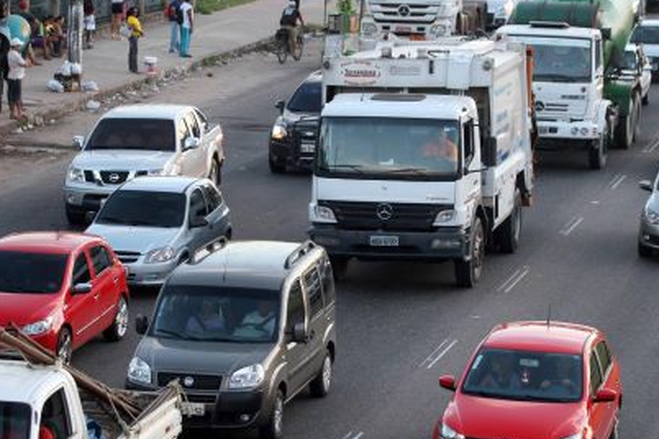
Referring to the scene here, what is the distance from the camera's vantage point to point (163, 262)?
94.4 ft

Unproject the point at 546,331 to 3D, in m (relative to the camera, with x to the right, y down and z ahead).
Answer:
(2.38, 1.23, 21.71)

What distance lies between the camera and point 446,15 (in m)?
54.9

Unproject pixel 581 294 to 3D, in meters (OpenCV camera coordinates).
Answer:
(3.81, 1.13, 30.03)

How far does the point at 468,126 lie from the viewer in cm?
2942

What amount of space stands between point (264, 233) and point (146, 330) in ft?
35.7

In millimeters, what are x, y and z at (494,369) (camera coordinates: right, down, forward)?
(1741, 1585, 20993)

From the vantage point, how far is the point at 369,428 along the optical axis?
22861 mm

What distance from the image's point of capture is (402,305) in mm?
29109

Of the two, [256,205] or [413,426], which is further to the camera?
[256,205]

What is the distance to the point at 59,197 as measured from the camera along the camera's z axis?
3644 cm

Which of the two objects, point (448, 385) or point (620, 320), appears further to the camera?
point (620, 320)

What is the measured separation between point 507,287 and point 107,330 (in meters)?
7.02

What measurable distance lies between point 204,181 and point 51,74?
2101cm

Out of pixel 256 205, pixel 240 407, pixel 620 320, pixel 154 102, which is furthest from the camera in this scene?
pixel 154 102

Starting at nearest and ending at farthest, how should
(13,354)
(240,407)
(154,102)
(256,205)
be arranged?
(13,354) < (240,407) < (256,205) < (154,102)

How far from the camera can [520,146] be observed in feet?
109

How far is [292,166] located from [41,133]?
7008 millimetres

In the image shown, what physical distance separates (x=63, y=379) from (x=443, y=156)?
12.5 metres

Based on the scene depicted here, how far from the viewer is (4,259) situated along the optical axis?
2527 cm

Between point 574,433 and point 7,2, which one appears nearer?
point 574,433

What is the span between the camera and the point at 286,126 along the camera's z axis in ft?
129

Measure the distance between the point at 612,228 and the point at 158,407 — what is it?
56.8ft
